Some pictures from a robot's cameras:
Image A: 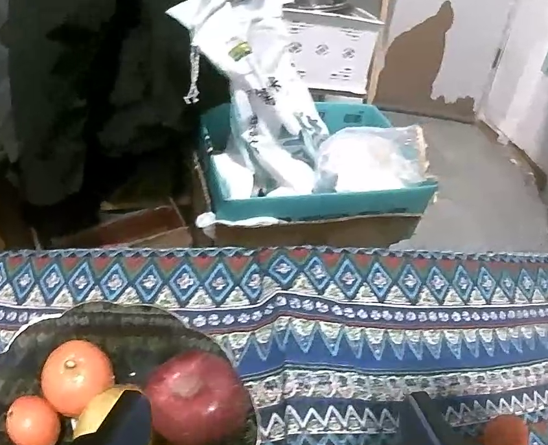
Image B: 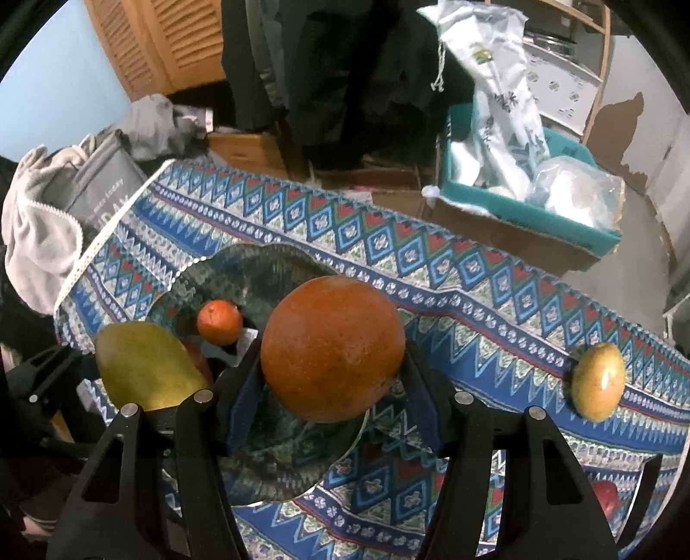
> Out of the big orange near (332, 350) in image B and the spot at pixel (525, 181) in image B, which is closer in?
The big orange near (332, 350) in image B
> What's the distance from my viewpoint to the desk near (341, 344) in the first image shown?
34.0 centimetres
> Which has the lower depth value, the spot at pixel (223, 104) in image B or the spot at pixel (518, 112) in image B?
The spot at pixel (518, 112) in image B
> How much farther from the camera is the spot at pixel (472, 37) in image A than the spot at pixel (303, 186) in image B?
119.3 centimetres
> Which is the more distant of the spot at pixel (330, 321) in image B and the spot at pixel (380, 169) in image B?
The spot at pixel (380, 169) in image B
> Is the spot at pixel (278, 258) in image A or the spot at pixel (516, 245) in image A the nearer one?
The spot at pixel (278, 258) in image A
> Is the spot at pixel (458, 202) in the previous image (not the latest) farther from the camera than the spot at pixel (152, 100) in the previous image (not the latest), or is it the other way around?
The spot at pixel (458, 202) in the previous image (not the latest)
